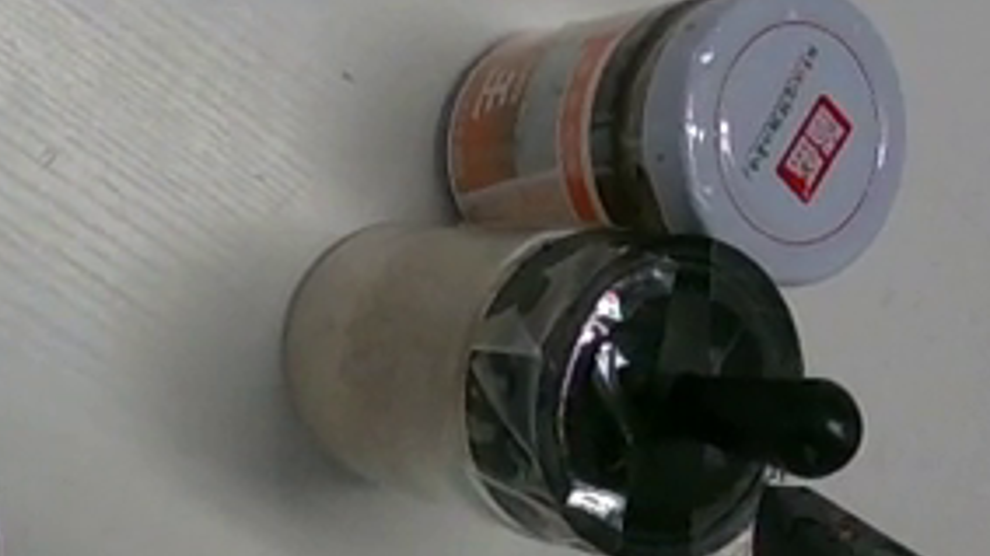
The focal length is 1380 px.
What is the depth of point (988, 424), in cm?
44.7
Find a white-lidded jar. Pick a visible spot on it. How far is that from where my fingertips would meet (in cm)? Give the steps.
Where the fingertips would meet: pixel (364, 514), depth ≈ 14.9 cm
White-lidded jar: pixel (739, 117), depth ≈ 26.5 cm
Ahead = object depth − fingertip depth = 26.5 − 14.9 = 11.6 cm
Right of the fingertips ≈ 6.8 cm
Down from the fingertips ≈ -6.4 cm
Straight-line distance = √(ahead² + right² + down²) = √(11.6² + 6.8² + (-6.4)²) = 14.9 cm
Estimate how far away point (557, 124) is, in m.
0.293
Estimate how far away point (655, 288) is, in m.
0.241
